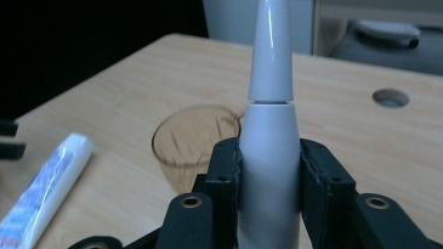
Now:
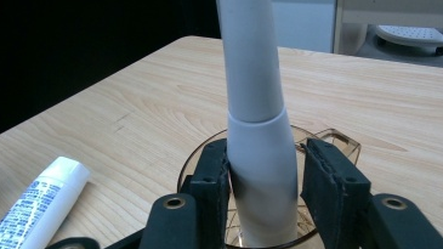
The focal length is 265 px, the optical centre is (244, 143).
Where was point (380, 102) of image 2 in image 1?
[316, 93]
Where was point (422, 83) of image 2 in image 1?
[351, 77]
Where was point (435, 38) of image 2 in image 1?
[408, 32]
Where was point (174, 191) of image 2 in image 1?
[156, 158]
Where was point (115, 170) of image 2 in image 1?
[113, 145]
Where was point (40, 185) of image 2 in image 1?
[58, 155]
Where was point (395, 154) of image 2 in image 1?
[316, 131]
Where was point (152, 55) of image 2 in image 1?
[140, 52]
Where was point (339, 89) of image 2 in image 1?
hidden
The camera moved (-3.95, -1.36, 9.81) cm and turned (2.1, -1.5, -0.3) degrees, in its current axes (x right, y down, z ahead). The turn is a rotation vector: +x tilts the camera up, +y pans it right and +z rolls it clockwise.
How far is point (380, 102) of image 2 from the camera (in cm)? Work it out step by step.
Same point in image 1: (316, 93)
Lens distortion: small
With the camera's turn undone = (316, 93) rotated by (-2.1, 1.5, 0.3) degrees = (323, 103)
Disparity in x = 323 - 380 = -57 px
Pixels from centre = 323 - 244 = 79 px
Depth = (focal length * move right - pixels from centre * move ahead) / disparity = (265 * (-3.95) - 79 * 9.81) / (-57) = (-1046.75 - 774.99) / (-57) = -1821.74 / (-57) = 32.0 cm
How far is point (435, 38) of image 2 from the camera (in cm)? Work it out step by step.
Same point in image 1: (408, 32)
Lens distortion: small
With the camera's turn undone = (408, 32) rotated by (-2.1, 1.5, 0.3) degrees = (416, 42)
Disparity in x = 416 - 435 = -19 px
Pixels from centre = 416 - 244 = 172 px
Depth = (focal length * move right - pixels from centre * move ahead) / disparity = (265 * (-3.95) - 172 * 9.81) / (-19) = (-1046.75 - 1687.32) / (-19) = -2734.07 / (-19) = 143.9 cm
